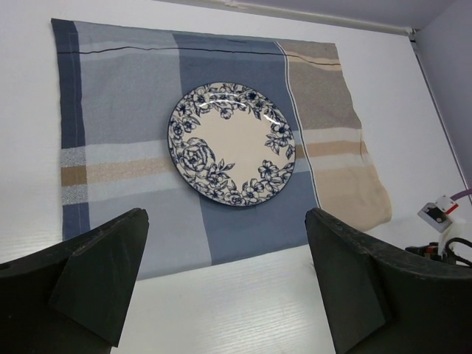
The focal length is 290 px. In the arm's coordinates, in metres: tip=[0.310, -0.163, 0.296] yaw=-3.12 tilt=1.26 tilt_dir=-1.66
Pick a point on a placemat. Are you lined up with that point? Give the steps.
Placemat: at (125, 77)
Spot straight below the gripper: (167, 258)
Gap right in the picture ≈ -0.088 m
Gap up in the picture ≈ 0.269 m
Picture right, in the arm's axes = (cos(yaw), sin(yaw)) = (cos(-3.12), sin(-3.12)) = (-1.000, -0.022)
Picture up, in the arm's axes = (-sin(yaw), cos(yaw)) = (0.022, -1.000)
Move = gap right · picture right + gap up · picture up = -0.088 · (-1.000, -0.022) + 0.269 · (0.022, -1.000) = (0.094, -0.267) m
Goal = tip + move = (0.310, -0.163) + (0.094, -0.267) = (0.404, -0.430) m
Length of the move = √(0.094² + (-0.267)²) = 0.283 m
Lined up (within 0.02 m)? 0.283 ≥ 0.02, so no
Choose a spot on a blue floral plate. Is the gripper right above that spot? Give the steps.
Blue floral plate: at (231, 144)
Spot straight below the gripper: (167, 258)
Gap right in the picture ≈ 0.087 m
Gap up in the picture ≈ 0.183 m
Picture right, in the arm's axes = (cos(yaw), sin(yaw)) = (cos(-3.12), sin(-3.12)) = (-1.000, -0.022)
Picture up, in the arm's axes = (-sin(yaw), cos(yaw)) = (0.022, -1.000)
Move = gap right · picture right + gap up · picture up = 0.087 · (-1.000, -0.022) + 0.183 · (0.022, -1.000) = (-0.083, -0.185) m
Goal = tip + move = (0.310, -0.163) + (-0.083, -0.185) = (0.227, -0.348) m
Length of the move = √((-0.083)² + (-0.185)²) = 0.203 m
Lined up (within 0.02 m)? 0.203 ≥ 0.02, so no
